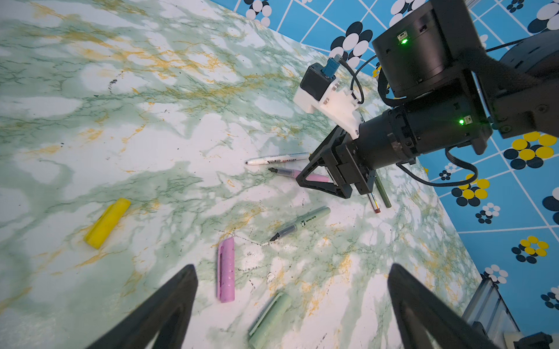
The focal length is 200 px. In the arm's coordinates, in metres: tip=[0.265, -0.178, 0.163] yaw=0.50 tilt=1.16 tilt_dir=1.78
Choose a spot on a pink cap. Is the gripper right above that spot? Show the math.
Pink cap: pixel (226, 269)
Where the gripper would land: (208, 292)
Offset right in the image: about 0.012 m
Offset up in the image: about 0.020 m
Image right, in the arm's axes = (cos(yaw), sin(yaw)) = (cos(0.50), sin(0.50)) = (0.878, 0.479)
Image up, in the arm's axes = (-sin(yaw), cos(yaw)) = (-0.479, 0.878)
Move = offset right * image right + offset up * image up = 0.012 * (0.878, 0.479) + 0.020 * (-0.479, 0.878) = (0.001, 0.023) m
Target = tip + move = (0.265, -0.178) + (0.001, 0.023) = (0.266, -0.155) m
Length of the move = sqrt(0.001^2 + 0.023^2) = 0.023 m
Lined up (within 0.02 m)? 0.023 >= 0.02, so no
